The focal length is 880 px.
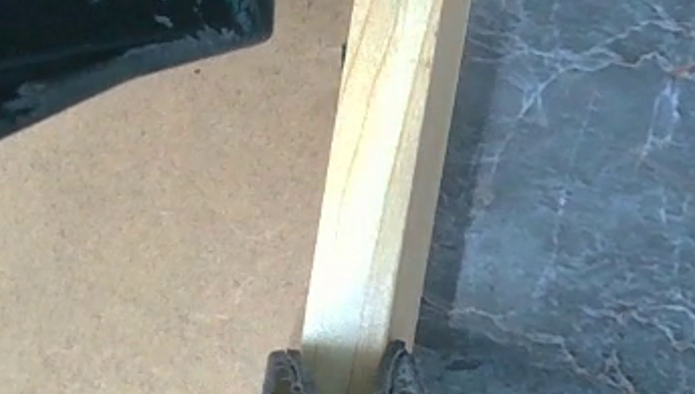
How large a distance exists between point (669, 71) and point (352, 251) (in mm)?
58

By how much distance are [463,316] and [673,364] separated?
36mm

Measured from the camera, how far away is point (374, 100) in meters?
0.14

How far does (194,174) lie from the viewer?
0.17 m

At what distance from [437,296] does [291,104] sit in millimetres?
43

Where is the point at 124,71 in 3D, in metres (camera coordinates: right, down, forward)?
(-0.026, -0.014, 0.103)

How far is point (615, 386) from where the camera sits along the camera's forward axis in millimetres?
141

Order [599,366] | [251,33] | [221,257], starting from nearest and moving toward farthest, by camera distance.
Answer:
[251,33] < [599,366] < [221,257]

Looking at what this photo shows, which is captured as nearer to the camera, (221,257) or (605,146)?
(605,146)

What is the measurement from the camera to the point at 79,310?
0.18 m

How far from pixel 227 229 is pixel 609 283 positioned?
0.07 metres

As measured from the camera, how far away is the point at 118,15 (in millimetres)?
102

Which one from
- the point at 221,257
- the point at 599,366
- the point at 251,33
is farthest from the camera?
the point at 221,257

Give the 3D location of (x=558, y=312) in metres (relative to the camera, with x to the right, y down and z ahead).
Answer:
(0.036, 0.019, 0.145)

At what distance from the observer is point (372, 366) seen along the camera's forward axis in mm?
134

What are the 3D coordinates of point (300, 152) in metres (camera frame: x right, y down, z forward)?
(-0.008, -0.008, 0.159)

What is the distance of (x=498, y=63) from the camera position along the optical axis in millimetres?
151

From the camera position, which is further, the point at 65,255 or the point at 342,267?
the point at 65,255

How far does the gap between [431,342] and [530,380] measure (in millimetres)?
19

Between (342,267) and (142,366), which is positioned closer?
(342,267)

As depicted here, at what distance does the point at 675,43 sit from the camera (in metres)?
0.14

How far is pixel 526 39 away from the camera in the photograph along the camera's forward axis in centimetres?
14.9

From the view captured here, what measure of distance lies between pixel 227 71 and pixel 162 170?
0.075 feet
